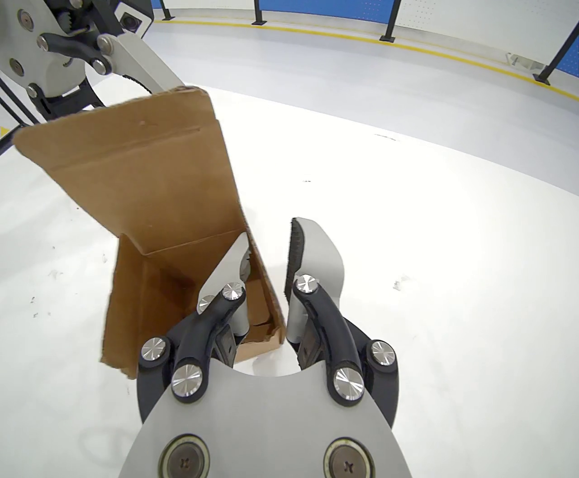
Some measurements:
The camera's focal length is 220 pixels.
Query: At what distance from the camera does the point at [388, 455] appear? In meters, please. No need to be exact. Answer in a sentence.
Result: The distance between the lens and the point at [388, 455] is 0.05 m.
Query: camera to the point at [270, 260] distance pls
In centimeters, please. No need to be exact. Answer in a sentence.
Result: From the lens, the point at [270, 260] is about 24 cm away.
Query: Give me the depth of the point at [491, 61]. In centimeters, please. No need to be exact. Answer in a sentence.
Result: The distance from the camera to the point at [491, 61] is 175 cm.
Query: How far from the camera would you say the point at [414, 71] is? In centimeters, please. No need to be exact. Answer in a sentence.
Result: From the lens, the point at [414, 71] is about 172 cm away.
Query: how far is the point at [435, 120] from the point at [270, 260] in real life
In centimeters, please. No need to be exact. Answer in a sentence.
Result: The straight-line distance between the point at [270, 260] and the point at [435, 120] is 178 cm.
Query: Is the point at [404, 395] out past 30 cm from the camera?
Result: No
